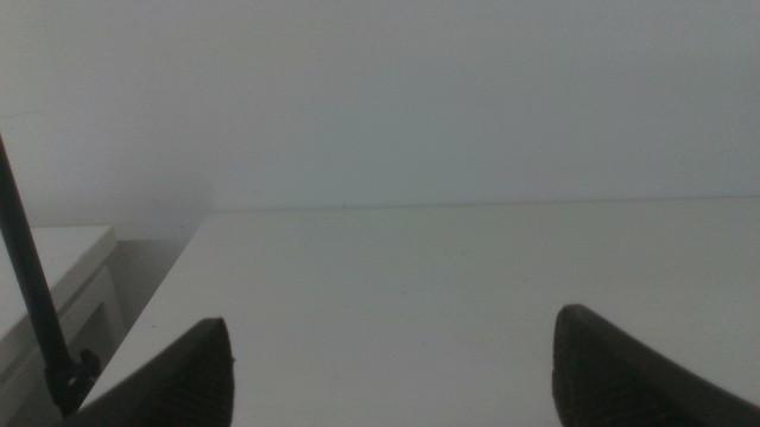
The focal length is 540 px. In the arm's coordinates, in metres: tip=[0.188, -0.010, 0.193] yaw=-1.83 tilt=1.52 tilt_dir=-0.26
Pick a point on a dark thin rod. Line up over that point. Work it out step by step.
Dark thin rod: pixel (17, 233)
Spot straight below the gripper: below the image
Offset right in the image: about -0.286 m
Offset up in the image: about 0.284 m
Image right, in the arm's axes = (cos(yaw), sin(yaw)) = (cos(-1.83), sin(-1.83)) = (-0.256, -0.967)
Image up, in the arm's axes = (-sin(yaw), cos(yaw)) = (0.967, -0.256)
Move = offset right * image right + offset up * image up = -0.286 * (-0.256, -0.967) + 0.284 * (0.967, -0.256) = (0.348, 0.204) m
Target = tip + move = (0.188, -0.010) + (0.348, 0.204) = (0.536, 0.194) m
Length of the move = sqrt(0.348^2 + 0.204^2) = 0.403 m
Lined up before the move (within 0.02 m)? 0.403 >= 0.02, so no
